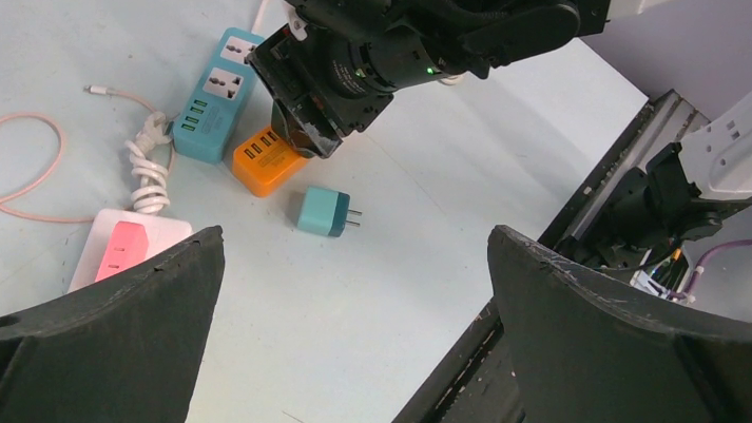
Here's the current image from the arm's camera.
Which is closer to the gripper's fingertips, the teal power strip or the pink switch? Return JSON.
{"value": "pink switch"}
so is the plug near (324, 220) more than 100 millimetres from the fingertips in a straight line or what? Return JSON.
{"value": true}
